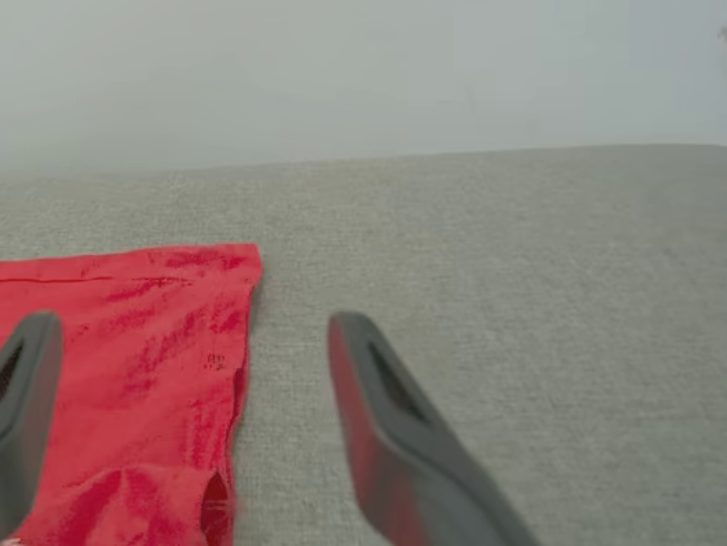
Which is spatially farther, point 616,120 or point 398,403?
point 616,120

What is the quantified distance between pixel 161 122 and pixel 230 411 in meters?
0.43

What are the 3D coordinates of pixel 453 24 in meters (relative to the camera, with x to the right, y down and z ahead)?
(0.069, -0.202, 0.592)

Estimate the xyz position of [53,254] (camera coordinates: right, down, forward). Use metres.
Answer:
(-0.161, -0.011, 0.333)

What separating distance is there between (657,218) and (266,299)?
207 mm

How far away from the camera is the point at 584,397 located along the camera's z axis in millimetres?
273

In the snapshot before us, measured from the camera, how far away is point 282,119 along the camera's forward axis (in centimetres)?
61.6

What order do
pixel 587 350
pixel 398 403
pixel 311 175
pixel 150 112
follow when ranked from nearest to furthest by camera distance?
pixel 398 403 → pixel 587 350 → pixel 311 175 → pixel 150 112

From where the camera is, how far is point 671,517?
0.772ft

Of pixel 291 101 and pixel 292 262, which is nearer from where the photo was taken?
pixel 292 262

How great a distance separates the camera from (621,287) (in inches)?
13.04

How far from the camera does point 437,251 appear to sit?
1.146ft

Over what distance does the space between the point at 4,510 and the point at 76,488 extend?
151 millimetres

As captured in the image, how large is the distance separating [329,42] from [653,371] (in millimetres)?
400

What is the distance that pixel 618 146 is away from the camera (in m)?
0.49

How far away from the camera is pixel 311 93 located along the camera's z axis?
0.61m

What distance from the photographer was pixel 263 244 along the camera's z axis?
0.35 metres

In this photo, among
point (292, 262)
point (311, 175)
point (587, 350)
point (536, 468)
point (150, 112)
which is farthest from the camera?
point (150, 112)

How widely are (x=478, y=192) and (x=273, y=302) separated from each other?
6.15 inches

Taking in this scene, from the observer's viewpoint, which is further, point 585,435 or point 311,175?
point 311,175

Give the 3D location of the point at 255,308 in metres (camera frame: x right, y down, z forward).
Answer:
(-0.047, 0.015, 0.301)

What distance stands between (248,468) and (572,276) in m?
0.18

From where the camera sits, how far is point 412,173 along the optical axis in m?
0.44
